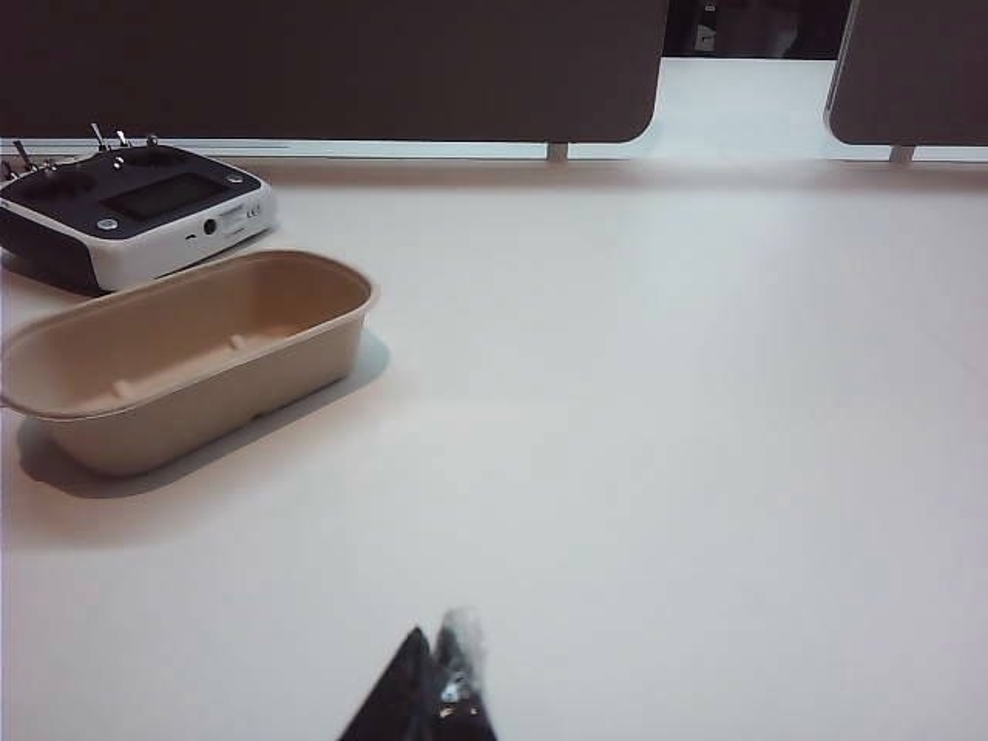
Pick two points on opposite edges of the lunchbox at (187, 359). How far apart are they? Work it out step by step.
Actual span: about 17.2 cm
Edge pixels: (34, 417), (375, 290)
Span in the image = sqrt((375 - 34)^2 + (417 - 290)^2) = 364 px
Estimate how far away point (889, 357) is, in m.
0.439
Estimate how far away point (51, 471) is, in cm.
33.1
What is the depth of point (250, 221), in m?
0.561
